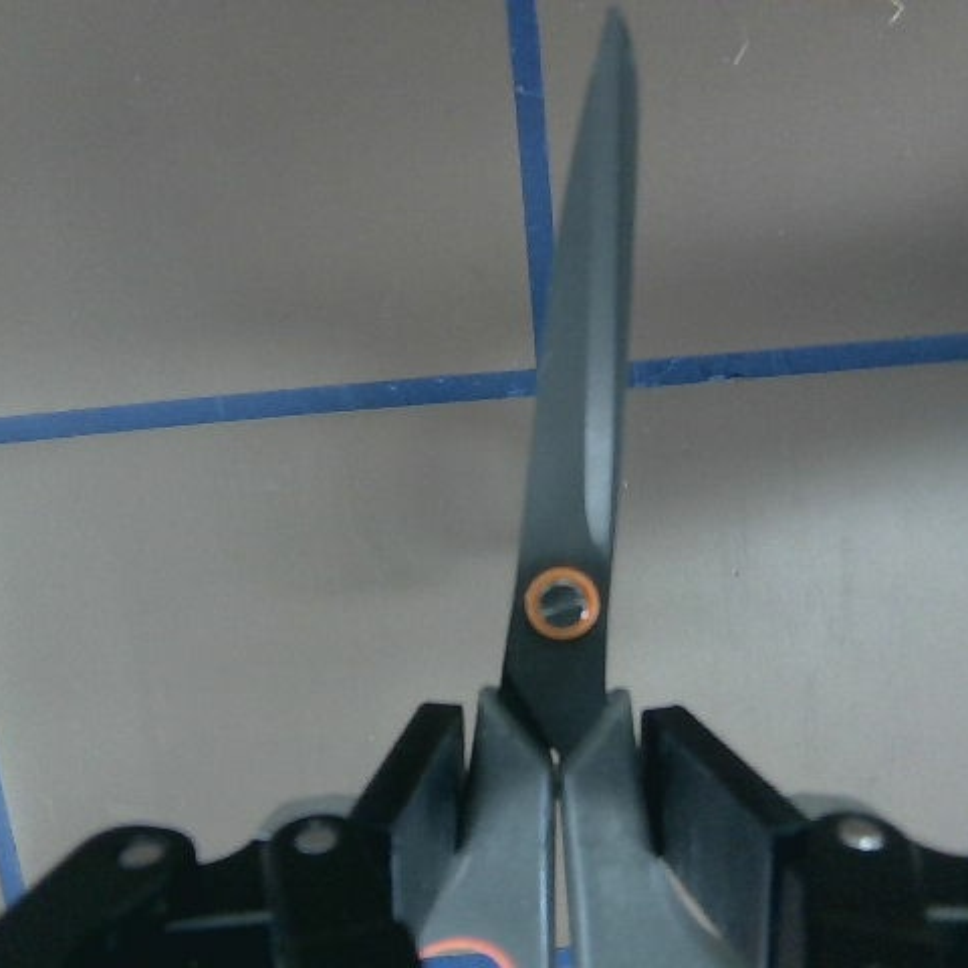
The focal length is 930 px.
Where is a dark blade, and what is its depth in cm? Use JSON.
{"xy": [555, 680], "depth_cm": 13.8}
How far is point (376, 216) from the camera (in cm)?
33.5
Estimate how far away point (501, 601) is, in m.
0.359
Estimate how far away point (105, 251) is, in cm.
33.8
